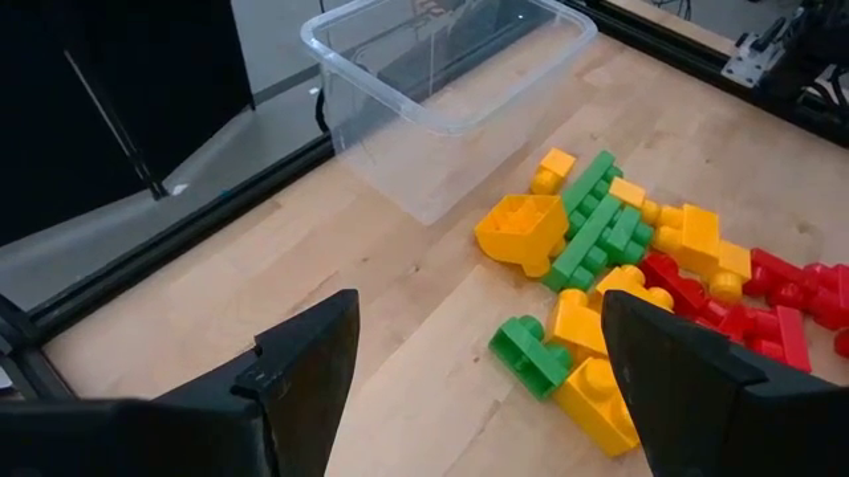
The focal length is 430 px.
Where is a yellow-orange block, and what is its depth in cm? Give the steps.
Location: (520, 232)
Edges: (476, 235), (563, 235)
Apparent size = 563 - 476 = 87 px
Physical size: about 8.1 cm
Depth = focal length * physical size / apparent size = 430 * 8.1 / 87 = 40.0 cm
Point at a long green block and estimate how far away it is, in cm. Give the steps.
Location: (588, 190)
Edges: (573, 183), (599, 203)
Apparent size = sqrt((599 - 573)^2 + (203 - 183)^2) = 33 px
Physical size: about 3.6 cm
Depth = focal length * physical size / apparent size = 430 * 3.6 / 33 = 46.9 cm
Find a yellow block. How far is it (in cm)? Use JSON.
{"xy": [559, 163], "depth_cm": 47.6}
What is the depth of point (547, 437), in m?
0.334
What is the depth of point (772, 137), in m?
0.607
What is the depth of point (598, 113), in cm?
59.5
